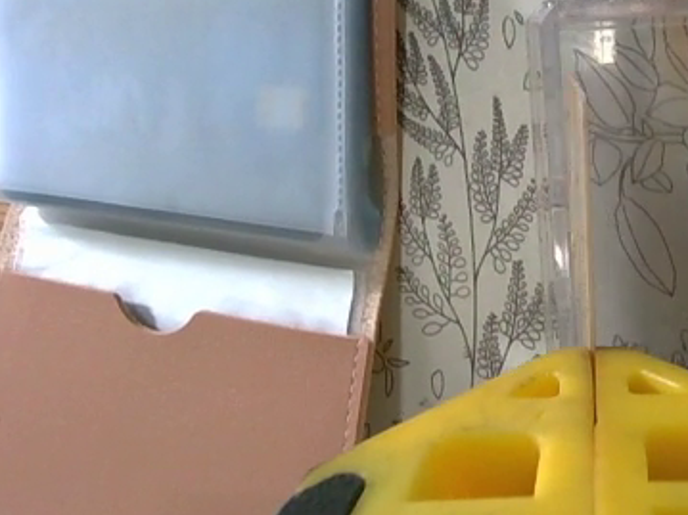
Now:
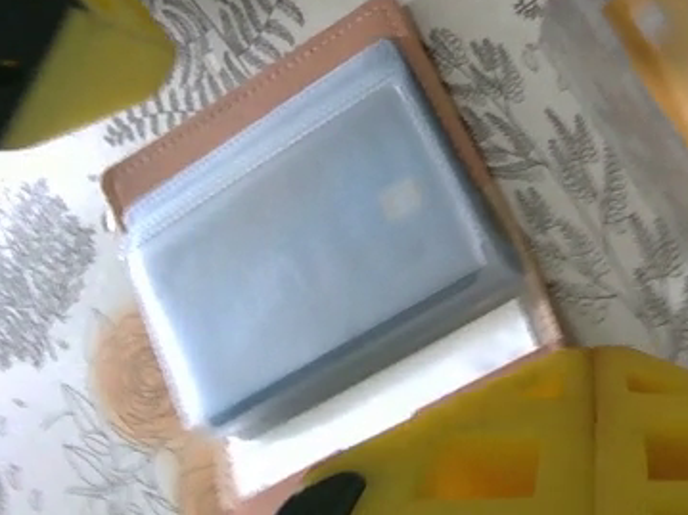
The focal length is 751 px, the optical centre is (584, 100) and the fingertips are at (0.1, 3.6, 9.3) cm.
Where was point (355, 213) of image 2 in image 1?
[227, 90]
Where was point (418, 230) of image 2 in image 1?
[284, 152]
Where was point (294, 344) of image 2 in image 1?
[108, 179]
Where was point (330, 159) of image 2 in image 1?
[229, 12]
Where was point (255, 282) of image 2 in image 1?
[98, 90]
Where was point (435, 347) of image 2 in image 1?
[252, 263]
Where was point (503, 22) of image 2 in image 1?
out of view
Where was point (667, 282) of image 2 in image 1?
[514, 345]
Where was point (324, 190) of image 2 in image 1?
[208, 42]
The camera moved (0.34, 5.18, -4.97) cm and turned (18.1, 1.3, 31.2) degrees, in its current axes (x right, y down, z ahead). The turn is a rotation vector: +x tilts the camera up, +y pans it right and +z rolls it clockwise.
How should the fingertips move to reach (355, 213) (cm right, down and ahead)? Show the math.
Match in image 1: (227, 90)
Lens distortion: small
Without the rotation = (227, 90) rotated by (-18.1, -1.3, -31.2) degrees = (292, 540)
Parallax in y = 540 - 213 = 327 px
Pixels from centre = 540 - 100 = 440 px
Depth = (focal length · move down - pixels from centre · move ahead) / parallax = (751 · 5.18 - 440 · (-4.97)) / 327 = (3890.18 - (-2186.8)) / 327 = 6076.98 / 327 = 18.6 cm
Right of the camera = (x - centre x) · depth / focal length = (355 - 584) · 18.6 / 751 = -5.7 cm
Down from the camera = (y - centre y) · depth / focal length = (213 - 100) · 18.6 / 751 = 2.8 cm
Offset = (right, down, depth) - fingertips = (-5.7, 2.8, 18.6) - (0.1, 3.6, 9.3) = (-5.8, -0.8, 9.3) cm
Between the fingers? no
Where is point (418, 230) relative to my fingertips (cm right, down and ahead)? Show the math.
Match in image 1: (284, 152)
Lens distortion: small
Without the rotation = (284, 152) rotated by (-18.1, -1.3, -31.2) degrees = (378, 572)
Parallax in y = 572 - 230 = 342 px
Pixels from centre = 572 - 100 = 472 px
Depth = (focal length · move down - pixels from centre · move ahead) / parallax = (751 · 5.18 - 472 · (-4.97)) / 342 = (3890.18 - (-2345.84)) / 342 = 6236.02 / 342 = 18.2 cm
Right of the camera = (x - centre x) · depth / focal length = (418 - 584) · 18.2 / 751 = -4.0 cm
Down from the camera = (y - centre y) · depth / focal length = (230 - 100) · 18.2 / 751 = 3.2 cm
Offset = (right, down, depth) - fingertips = (-4.0, 3.2, 18.2) - (0.1, 3.6, 9.3) = (-4.1, -0.4, 8.9) cm
Between the fingers? no
